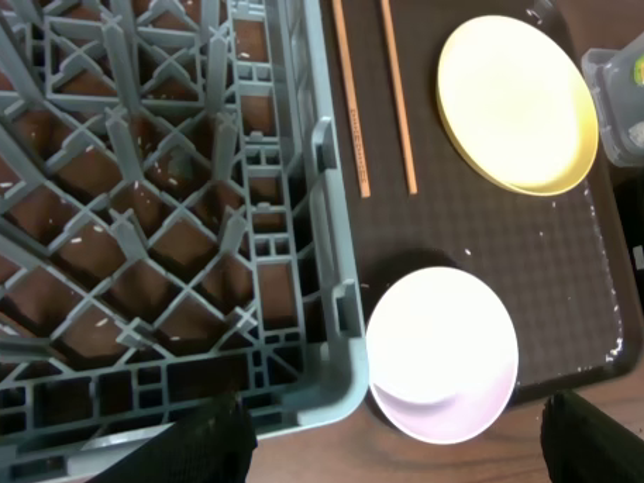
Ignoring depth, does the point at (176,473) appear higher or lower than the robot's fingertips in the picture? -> Lower.
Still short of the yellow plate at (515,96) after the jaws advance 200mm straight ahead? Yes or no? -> Yes.
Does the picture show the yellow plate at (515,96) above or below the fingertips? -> Above.
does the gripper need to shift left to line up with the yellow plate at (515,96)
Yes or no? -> No.
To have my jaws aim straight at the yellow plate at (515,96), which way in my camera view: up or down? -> up
